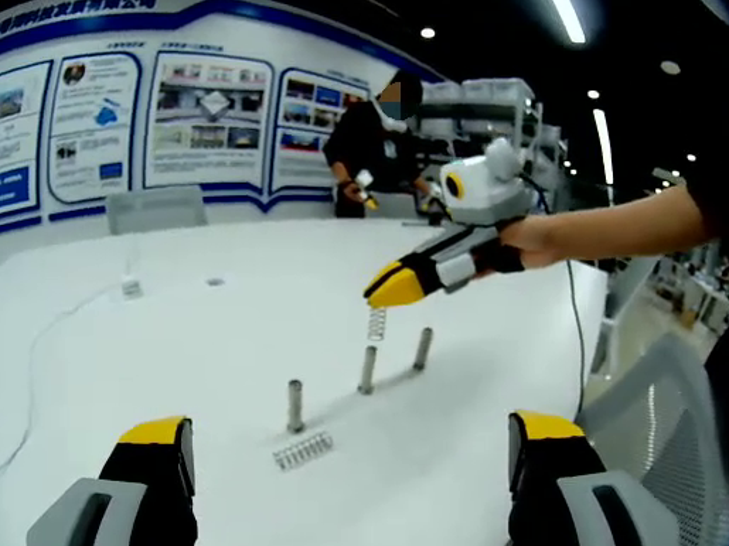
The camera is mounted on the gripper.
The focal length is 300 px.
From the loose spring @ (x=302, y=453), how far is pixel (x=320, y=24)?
299 centimeters
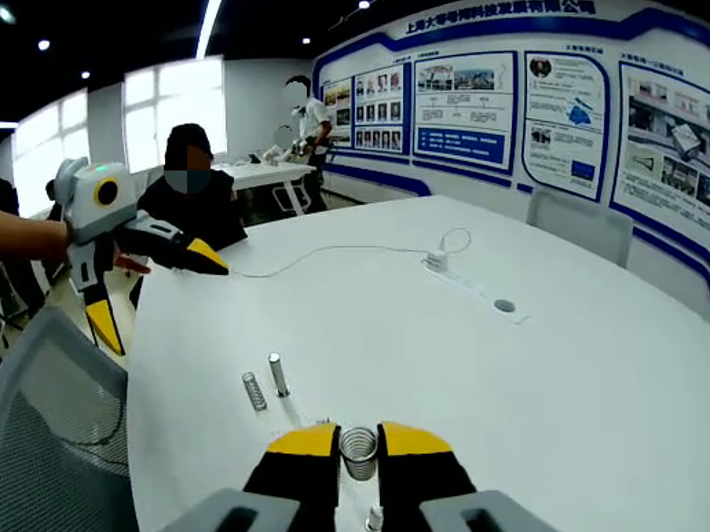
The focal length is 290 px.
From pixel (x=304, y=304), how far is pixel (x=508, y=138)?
220 centimeters
